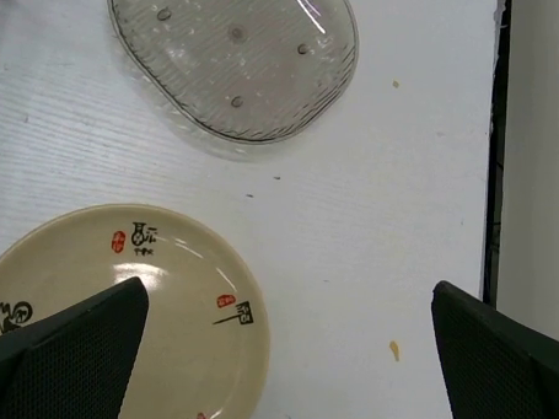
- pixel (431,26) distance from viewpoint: 15 in
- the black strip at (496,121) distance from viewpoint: 16 in
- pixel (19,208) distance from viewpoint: 10 in
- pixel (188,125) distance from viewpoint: 12 in
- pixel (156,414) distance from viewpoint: 10 in
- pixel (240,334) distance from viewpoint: 11 in
